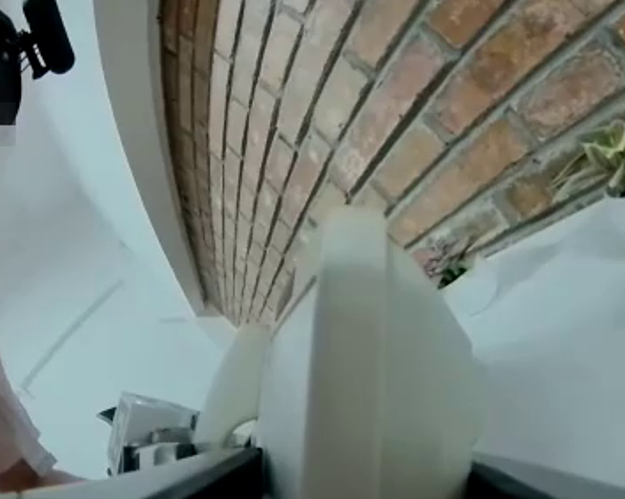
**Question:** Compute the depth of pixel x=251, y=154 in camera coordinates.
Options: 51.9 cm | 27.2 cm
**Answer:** 51.9 cm

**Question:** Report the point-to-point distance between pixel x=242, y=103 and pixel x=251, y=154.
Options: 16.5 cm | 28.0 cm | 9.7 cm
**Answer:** 9.7 cm

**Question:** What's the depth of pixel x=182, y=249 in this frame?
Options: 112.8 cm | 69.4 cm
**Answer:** 112.8 cm

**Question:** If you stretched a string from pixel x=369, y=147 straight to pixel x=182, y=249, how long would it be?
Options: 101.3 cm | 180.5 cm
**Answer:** 101.3 cm

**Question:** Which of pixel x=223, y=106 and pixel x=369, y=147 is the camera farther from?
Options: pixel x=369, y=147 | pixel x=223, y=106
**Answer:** pixel x=223, y=106

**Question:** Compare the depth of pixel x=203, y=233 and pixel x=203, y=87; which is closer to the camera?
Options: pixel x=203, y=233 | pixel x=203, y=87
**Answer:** pixel x=203, y=87

